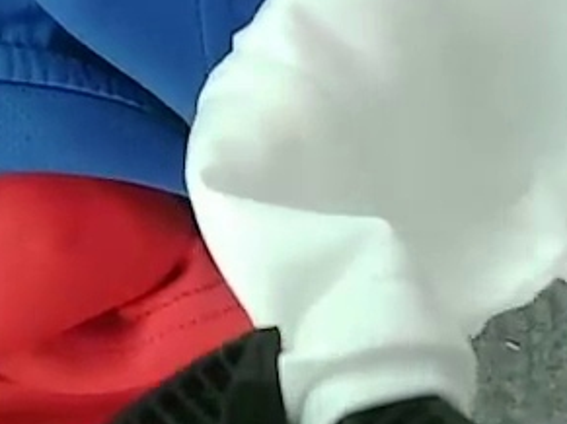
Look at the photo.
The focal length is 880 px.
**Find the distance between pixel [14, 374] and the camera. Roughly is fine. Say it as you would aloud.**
Nineteen centimetres

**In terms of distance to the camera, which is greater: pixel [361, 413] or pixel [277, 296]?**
Pixel [277, 296]

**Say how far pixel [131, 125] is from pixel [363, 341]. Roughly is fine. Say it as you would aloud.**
Eight centimetres

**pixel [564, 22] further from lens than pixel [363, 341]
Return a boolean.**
True

